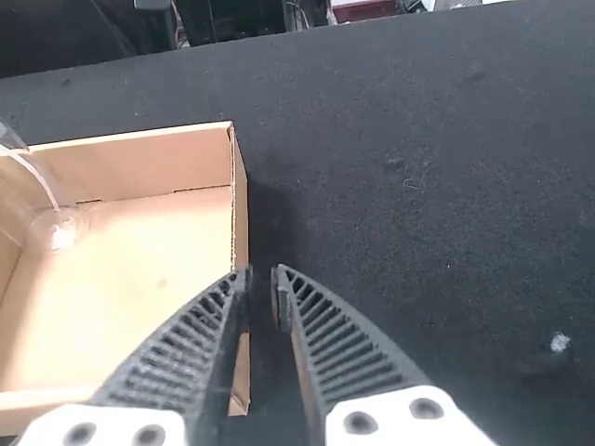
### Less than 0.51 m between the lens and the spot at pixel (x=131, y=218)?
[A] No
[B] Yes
[B]

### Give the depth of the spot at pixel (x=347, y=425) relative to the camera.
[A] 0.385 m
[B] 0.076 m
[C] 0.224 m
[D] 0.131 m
[B]

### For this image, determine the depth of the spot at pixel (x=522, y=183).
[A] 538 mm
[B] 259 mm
[B]

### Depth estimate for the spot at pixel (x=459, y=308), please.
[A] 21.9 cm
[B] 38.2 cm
[A]

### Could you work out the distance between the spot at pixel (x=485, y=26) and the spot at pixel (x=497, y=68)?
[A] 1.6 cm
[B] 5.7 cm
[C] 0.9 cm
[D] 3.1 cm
[B]

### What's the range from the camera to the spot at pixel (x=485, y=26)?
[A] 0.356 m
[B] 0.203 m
[A]

